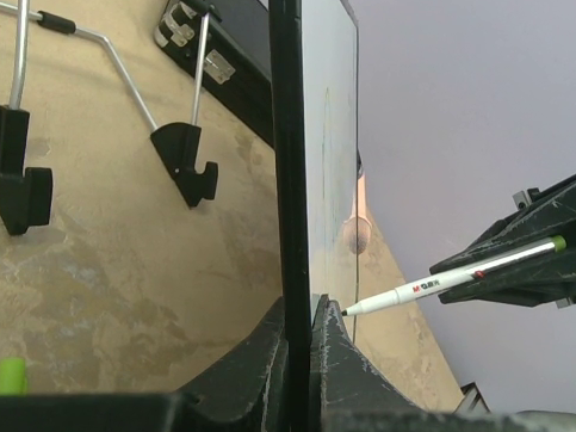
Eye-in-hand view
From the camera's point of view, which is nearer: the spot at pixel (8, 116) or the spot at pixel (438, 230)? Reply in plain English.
It looks like the spot at pixel (8, 116) is nearer.

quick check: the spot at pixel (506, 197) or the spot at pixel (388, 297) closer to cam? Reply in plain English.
The closer one is the spot at pixel (388, 297).

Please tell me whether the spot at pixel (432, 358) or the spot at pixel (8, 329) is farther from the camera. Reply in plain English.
I'd go with the spot at pixel (432, 358).

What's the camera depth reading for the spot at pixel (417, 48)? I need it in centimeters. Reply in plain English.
Roughly 74.6 centimetres.

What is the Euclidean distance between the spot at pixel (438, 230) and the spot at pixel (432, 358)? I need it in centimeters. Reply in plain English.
Approximately 19.9 centimetres.

